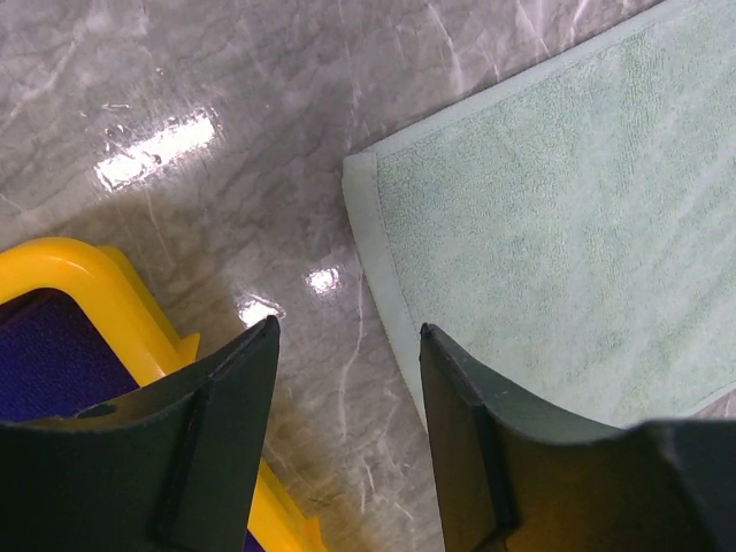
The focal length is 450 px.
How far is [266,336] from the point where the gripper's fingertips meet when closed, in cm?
3.0

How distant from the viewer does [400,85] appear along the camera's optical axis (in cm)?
18.9

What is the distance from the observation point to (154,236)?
18.5 centimetres

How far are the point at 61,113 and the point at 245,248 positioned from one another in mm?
83

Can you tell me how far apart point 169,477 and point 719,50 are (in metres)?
0.291

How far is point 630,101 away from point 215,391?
0.231m

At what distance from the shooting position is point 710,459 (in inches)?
1.24

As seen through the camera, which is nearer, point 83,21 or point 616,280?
point 83,21

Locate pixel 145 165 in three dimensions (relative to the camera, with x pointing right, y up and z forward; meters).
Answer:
(-0.087, 0.045, 0.176)

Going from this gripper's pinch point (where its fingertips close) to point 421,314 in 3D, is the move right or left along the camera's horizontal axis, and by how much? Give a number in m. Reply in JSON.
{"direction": "right", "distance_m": 0.034}

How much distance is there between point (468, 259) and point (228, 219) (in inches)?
4.55

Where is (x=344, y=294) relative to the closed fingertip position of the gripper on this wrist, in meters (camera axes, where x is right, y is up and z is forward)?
(-0.005, 0.010, 0.065)

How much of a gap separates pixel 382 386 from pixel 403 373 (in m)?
0.013

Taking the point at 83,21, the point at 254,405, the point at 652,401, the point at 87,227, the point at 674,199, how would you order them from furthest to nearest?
the point at 652,401 > the point at 674,199 > the point at 87,227 > the point at 83,21 > the point at 254,405

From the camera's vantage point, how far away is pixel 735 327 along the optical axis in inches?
11.34

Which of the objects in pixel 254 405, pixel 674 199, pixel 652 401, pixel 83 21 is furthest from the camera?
pixel 652 401

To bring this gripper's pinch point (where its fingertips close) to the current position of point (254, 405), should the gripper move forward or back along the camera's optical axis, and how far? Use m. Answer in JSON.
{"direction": "back", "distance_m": 0.029}

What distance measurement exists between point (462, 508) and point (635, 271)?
21.9 cm

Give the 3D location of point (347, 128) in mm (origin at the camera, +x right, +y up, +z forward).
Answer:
(-8, 64, 190)

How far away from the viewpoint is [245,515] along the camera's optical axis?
0.373 ft

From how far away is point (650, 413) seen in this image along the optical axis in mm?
296

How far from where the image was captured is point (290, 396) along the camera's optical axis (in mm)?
225

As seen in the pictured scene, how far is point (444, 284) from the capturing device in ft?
0.740

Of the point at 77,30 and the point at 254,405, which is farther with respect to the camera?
the point at 77,30

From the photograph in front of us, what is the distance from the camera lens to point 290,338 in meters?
0.215

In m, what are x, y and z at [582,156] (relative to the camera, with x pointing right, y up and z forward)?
(0.107, 0.060, 0.221)

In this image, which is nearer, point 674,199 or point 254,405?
point 254,405
